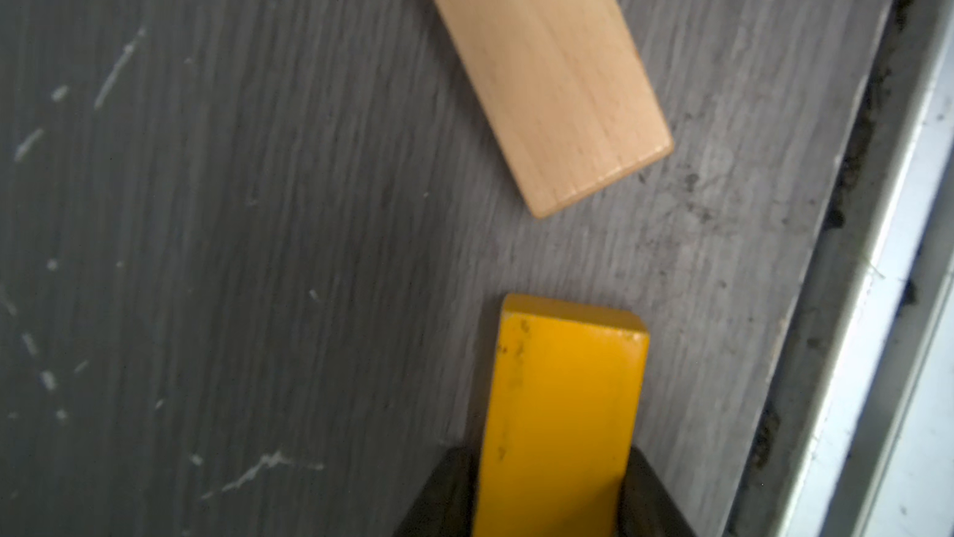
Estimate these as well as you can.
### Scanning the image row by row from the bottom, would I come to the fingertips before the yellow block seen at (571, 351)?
yes

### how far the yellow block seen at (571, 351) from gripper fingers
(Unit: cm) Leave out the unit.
3.6

